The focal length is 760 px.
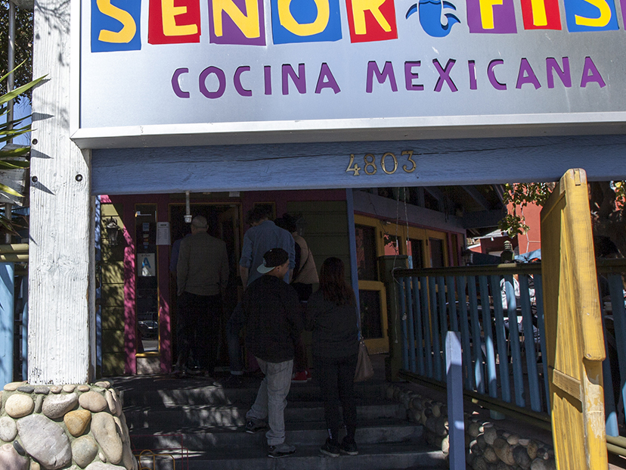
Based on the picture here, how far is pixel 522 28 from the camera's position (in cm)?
417

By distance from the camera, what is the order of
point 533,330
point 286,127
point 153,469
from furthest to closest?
point 533,330 > point 153,469 > point 286,127

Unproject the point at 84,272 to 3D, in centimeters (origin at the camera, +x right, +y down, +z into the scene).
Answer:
(-118, 20, 377)

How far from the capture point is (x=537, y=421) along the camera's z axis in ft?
19.6

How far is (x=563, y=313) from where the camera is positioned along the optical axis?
4.39 m

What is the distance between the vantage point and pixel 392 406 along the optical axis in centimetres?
723

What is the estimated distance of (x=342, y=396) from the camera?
6.30 meters

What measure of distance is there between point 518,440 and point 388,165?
2.53 m

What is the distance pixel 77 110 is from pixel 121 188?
1.64ft

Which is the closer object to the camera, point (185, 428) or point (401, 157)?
point (401, 157)

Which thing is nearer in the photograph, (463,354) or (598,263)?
(598,263)

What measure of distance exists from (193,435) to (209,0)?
12.2ft

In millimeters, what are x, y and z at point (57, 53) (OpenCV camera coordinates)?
(-1375, -981, 3884)

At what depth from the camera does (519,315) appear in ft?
20.6

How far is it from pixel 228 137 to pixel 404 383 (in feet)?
14.9

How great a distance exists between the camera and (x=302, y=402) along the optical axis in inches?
286

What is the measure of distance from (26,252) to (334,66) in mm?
1908

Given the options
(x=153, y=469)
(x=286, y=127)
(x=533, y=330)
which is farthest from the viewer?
(x=533, y=330)

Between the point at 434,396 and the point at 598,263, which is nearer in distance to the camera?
the point at 598,263

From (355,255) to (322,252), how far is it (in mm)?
402

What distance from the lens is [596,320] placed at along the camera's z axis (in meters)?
3.92

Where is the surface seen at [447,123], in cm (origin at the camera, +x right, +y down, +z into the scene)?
(65, -57, 401)

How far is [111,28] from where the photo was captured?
3824 mm
